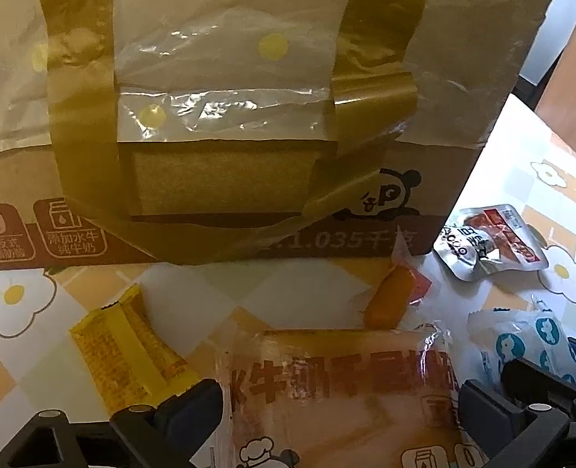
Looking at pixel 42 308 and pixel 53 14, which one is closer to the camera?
pixel 53 14

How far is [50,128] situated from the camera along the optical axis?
0.421 ft

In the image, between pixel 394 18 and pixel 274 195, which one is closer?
pixel 394 18

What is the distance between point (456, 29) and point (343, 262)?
0.124 meters

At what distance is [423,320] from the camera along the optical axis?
0.619 ft

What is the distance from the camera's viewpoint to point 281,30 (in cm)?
12.2

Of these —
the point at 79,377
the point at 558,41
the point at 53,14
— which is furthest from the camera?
the point at 558,41

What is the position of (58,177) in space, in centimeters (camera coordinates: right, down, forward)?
(-9.5, -2.6, 15.2)

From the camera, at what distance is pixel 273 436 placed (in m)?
0.115

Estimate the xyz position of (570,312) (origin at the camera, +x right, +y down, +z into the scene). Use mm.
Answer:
(173, 44, 209)

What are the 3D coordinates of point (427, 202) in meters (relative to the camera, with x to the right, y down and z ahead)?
(0.065, -0.016, 0.188)

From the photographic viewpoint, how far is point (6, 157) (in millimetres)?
137

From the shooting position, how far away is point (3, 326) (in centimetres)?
16.0

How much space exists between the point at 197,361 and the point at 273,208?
0.070 meters

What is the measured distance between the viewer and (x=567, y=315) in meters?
0.208

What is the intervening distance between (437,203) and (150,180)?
12.9 cm

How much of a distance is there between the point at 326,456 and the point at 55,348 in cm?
12.4

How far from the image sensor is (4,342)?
154 millimetres

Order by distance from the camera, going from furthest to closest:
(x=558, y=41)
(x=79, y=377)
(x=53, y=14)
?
(x=558, y=41), (x=79, y=377), (x=53, y=14)

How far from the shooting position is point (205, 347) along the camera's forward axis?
16.6 centimetres

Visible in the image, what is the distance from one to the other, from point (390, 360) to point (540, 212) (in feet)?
0.780

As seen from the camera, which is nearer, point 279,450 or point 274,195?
point 279,450

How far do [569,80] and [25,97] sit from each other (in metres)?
0.672
